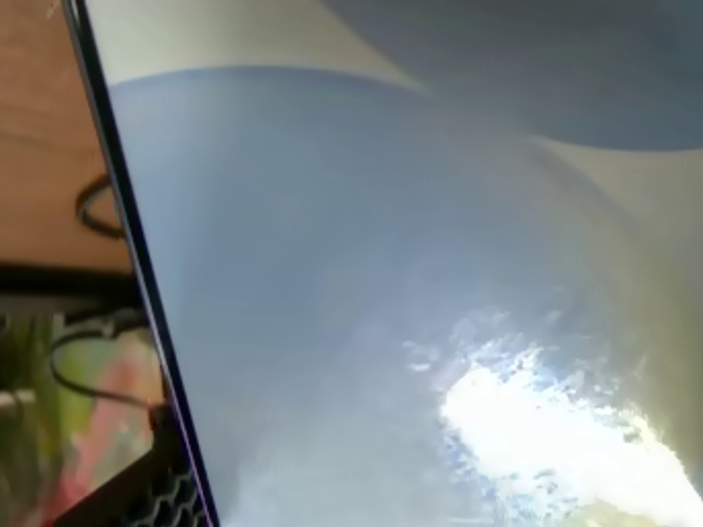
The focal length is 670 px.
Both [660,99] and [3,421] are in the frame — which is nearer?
[660,99]

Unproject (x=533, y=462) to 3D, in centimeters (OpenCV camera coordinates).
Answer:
(2.4, 2.6, 8.5)

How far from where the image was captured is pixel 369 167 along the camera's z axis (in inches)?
2.64

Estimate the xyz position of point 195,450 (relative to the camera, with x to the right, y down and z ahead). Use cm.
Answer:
(-2.0, 2.4, 9.0)

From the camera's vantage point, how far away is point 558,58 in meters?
0.058

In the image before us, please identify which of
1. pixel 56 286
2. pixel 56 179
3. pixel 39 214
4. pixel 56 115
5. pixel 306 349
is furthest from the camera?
pixel 56 286

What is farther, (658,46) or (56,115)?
(56,115)

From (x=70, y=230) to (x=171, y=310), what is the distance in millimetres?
335

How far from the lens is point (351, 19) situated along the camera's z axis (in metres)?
0.059

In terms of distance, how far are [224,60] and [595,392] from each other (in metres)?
0.056

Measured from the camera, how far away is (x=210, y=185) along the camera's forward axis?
0.071m

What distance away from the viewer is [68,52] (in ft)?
0.705

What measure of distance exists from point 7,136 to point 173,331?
219 millimetres

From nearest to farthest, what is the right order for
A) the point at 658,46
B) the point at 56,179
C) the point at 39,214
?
the point at 658,46 → the point at 56,179 → the point at 39,214

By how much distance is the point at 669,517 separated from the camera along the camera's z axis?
0.285 feet

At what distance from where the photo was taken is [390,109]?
6.3 cm

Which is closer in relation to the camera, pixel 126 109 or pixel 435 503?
pixel 126 109

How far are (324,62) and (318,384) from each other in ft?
0.129

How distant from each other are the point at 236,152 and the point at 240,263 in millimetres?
13

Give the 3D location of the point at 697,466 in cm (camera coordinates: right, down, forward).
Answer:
(4.5, 2.6, 8.1)

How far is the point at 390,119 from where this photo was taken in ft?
0.210

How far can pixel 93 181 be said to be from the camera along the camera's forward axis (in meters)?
0.321

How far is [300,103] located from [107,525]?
0.047m
